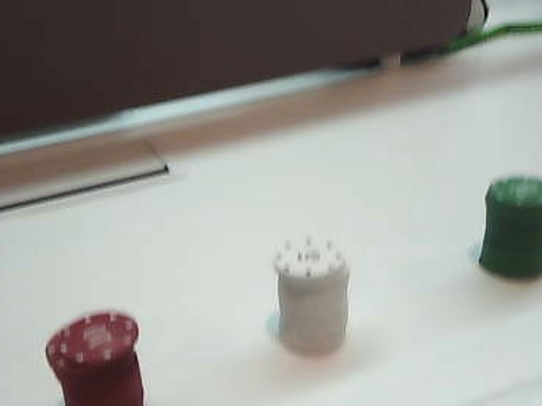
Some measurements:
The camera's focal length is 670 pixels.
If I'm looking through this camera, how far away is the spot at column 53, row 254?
19.3 inches
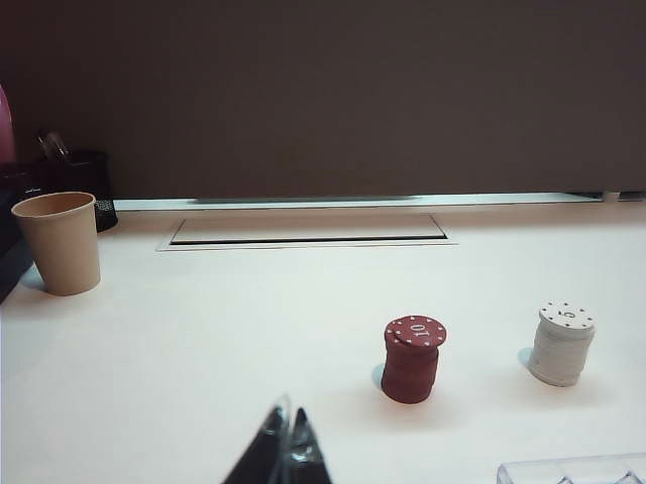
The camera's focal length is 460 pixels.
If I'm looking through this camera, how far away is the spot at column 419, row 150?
27.5 inches
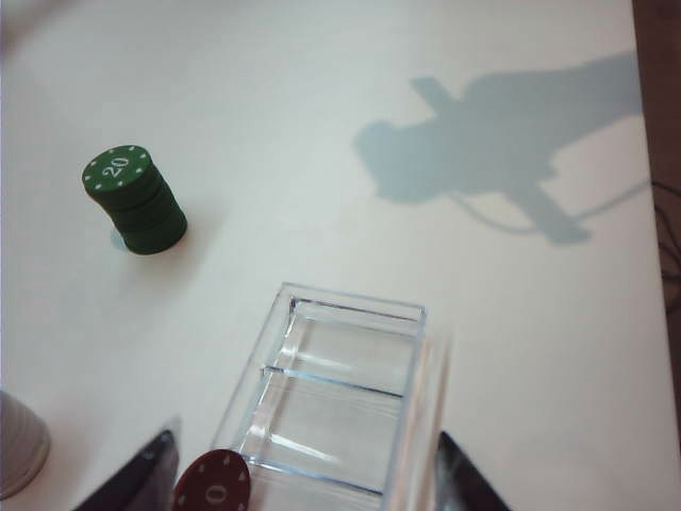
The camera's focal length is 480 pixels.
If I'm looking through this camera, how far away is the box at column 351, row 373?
9.4 inches
